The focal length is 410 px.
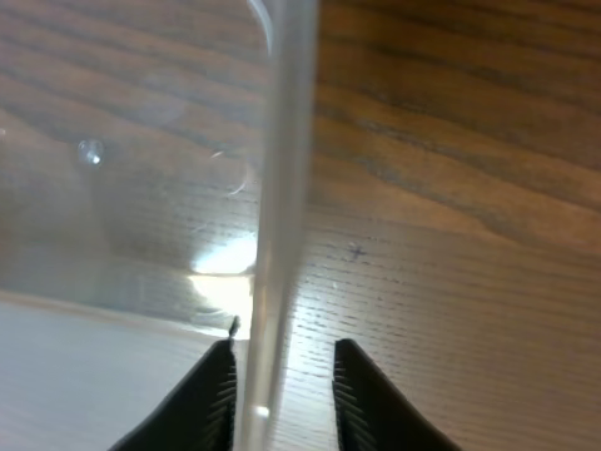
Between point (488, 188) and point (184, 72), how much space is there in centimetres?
12.8

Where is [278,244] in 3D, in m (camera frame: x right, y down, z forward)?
(-0.010, 0.008, 0.177)

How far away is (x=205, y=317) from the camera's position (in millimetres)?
193

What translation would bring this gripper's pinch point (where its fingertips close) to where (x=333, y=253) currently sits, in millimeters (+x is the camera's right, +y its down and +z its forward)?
(18, -22, 80)

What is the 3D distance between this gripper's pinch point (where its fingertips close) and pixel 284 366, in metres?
0.106

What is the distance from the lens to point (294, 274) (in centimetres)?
18.0

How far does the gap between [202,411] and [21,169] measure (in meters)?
0.172

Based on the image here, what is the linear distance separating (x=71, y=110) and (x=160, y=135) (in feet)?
0.134

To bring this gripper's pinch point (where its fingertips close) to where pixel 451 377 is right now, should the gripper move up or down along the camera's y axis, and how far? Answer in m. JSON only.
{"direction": "down", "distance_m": 0.034}

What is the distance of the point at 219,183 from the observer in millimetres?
171

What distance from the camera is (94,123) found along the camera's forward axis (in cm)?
16.9

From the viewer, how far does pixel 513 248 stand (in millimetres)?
166

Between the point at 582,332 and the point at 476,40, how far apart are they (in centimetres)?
12.6

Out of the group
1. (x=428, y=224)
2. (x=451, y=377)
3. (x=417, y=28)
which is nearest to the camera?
(x=417, y=28)

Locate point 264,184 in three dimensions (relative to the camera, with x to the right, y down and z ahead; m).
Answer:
(-0.015, -0.017, 0.169)

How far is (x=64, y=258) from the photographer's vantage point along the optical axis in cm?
19.2

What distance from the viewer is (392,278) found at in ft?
0.575

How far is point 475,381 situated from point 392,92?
132mm

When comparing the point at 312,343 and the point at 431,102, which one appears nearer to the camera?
the point at 431,102

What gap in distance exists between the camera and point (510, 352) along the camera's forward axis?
0.179m

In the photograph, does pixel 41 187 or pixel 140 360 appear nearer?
pixel 41 187

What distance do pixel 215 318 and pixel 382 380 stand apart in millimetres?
129

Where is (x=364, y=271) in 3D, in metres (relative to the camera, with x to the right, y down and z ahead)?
(0.027, 0.020, 0.176)

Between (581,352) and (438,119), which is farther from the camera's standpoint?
(581,352)

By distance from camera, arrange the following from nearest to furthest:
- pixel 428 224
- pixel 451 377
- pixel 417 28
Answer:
pixel 417 28 → pixel 428 224 → pixel 451 377

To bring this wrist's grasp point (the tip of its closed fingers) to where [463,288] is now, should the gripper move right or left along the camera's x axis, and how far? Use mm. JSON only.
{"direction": "right", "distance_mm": 73}

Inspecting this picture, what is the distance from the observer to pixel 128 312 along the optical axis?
0.197m
